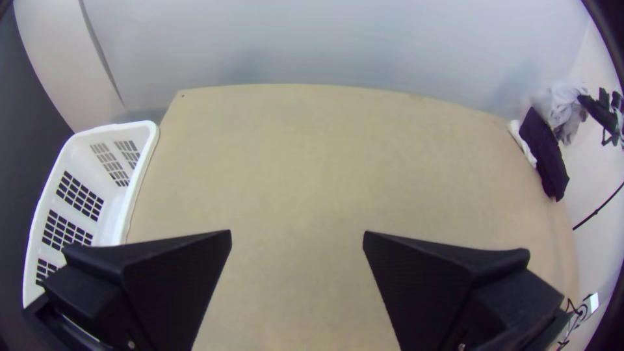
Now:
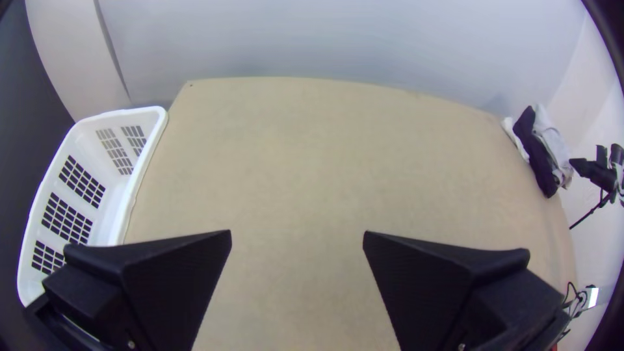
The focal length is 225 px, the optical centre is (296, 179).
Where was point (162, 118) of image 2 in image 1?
[153, 133]
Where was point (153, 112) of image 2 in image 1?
[144, 127]
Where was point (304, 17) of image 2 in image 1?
[299, 18]
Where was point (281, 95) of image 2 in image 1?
[276, 104]
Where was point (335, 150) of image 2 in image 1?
[333, 166]
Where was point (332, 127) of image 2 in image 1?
[330, 139]
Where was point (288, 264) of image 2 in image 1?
[284, 292]
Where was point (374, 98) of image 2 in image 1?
[375, 104]
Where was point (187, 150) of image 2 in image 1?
[179, 169]
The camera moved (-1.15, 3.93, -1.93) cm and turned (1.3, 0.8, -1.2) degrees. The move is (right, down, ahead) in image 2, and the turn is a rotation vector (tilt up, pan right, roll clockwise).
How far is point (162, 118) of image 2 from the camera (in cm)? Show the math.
In image 1: (153, 133)
Lens distortion: too large to triangulate
Depth by eye ≈ 39.9 cm
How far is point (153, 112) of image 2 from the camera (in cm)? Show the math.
In image 1: (144, 127)
Lens distortion: too large to triangulate
Depth by eye ≈ 41.4 cm
